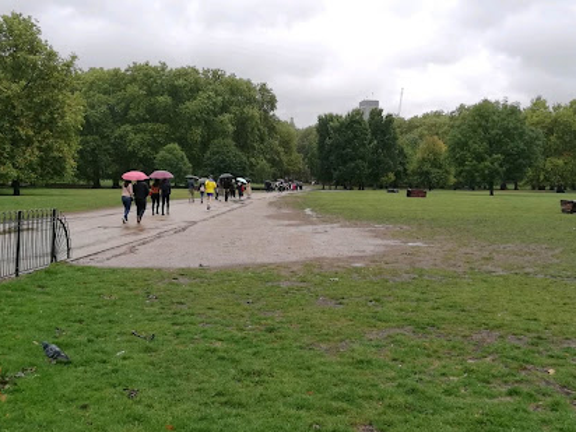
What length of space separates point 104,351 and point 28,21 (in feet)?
155

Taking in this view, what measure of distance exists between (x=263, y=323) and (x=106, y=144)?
242 feet

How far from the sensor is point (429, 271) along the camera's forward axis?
12.5 metres

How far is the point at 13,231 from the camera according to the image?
11.7 meters

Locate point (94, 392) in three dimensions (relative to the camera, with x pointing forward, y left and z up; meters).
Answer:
(5.22, 1.69, -1.53)

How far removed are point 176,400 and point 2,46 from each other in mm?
47863

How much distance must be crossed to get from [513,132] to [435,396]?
73858 mm

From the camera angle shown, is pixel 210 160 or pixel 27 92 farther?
pixel 210 160

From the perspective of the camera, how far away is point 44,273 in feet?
36.0

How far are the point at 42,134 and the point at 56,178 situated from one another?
4564mm

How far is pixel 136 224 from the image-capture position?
76.2 ft

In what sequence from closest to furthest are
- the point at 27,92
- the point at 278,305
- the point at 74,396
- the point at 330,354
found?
the point at 74,396 → the point at 330,354 → the point at 278,305 → the point at 27,92

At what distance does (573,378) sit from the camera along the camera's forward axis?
19.4 feet

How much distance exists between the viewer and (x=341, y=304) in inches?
360

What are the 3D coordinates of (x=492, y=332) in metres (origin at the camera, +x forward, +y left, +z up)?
(7.59, -2.62, -1.47)

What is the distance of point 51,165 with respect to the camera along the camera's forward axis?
46761 mm

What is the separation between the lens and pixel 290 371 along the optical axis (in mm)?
5906

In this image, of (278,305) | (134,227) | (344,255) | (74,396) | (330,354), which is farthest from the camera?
(134,227)

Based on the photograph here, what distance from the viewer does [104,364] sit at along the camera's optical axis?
597 cm

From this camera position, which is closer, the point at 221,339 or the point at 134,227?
the point at 221,339

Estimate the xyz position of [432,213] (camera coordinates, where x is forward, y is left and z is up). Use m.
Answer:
(32.94, -8.17, 0.19)

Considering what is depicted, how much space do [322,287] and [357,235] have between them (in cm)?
1009

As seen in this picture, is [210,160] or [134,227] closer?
[134,227]
